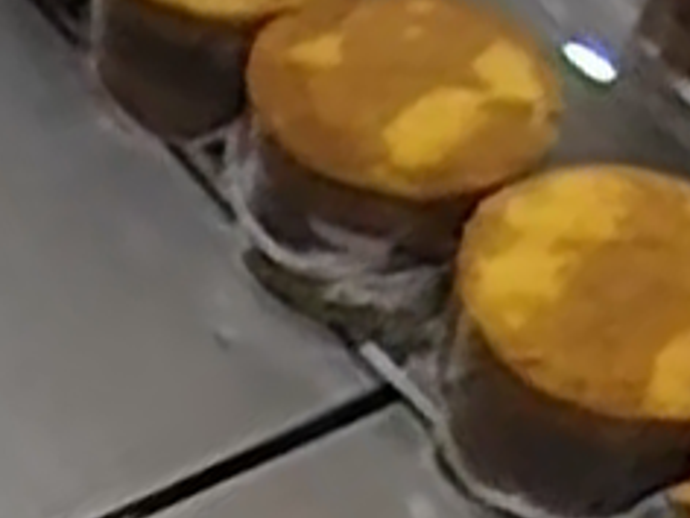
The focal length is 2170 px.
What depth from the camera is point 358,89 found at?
2.193 ft

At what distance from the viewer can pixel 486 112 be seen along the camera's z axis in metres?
0.666

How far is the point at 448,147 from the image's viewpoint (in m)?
0.655

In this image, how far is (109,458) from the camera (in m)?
0.638

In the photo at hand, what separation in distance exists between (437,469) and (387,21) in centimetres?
14.3

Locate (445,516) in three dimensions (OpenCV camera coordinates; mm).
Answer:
(29, 75, 644)

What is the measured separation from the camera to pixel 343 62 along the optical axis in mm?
677

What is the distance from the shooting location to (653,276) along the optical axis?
625 millimetres

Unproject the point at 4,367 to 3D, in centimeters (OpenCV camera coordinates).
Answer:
(-10.5, 3.4, 66.6)

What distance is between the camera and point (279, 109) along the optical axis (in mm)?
667

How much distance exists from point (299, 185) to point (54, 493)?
0.400 ft

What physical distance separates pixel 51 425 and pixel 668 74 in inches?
11.07

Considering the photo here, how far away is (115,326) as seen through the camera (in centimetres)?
68.2

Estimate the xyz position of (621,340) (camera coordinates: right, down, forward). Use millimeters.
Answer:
(75, 22, 609)

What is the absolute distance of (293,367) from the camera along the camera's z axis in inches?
26.67
